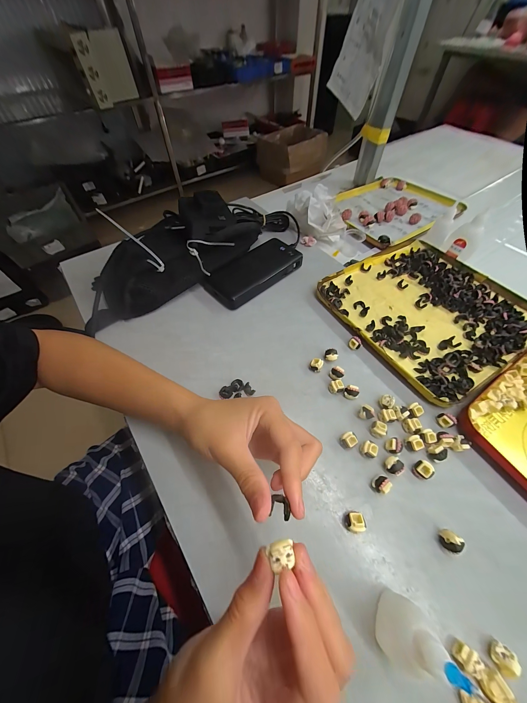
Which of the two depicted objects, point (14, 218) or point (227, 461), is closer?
point (227, 461)

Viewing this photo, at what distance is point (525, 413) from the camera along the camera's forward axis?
0.281 m

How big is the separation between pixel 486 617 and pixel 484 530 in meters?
0.060

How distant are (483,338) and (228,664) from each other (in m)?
0.414

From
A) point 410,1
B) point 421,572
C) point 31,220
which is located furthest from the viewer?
point 31,220

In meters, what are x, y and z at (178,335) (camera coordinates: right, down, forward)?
(-0.121, -0.022, 0.347)

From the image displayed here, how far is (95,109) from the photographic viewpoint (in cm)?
164.4

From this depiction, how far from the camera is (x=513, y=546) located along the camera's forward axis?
21.6 cm

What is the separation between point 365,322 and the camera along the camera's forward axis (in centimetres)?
35.2

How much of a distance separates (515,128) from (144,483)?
2.938m

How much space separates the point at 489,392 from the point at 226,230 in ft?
1.379

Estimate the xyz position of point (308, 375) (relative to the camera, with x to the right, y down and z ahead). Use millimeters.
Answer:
(57, 30, 311)

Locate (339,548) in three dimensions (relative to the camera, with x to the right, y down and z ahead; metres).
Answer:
(0.068, 0.175, 0.218)

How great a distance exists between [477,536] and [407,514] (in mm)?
59

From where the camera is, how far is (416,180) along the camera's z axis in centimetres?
62.4

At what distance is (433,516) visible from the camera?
0.228m

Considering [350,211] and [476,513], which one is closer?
[476,513]

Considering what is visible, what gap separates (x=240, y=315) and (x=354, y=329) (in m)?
0.166

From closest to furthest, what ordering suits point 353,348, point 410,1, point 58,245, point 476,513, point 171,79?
point 476,513, point 353,348, point 410,1, point 58,245, point 171,79

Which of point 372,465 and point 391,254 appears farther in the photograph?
point 391,254

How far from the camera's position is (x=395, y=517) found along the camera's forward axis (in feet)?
0.750

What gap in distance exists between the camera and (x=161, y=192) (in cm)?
203.0

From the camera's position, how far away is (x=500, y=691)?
0.166 metres
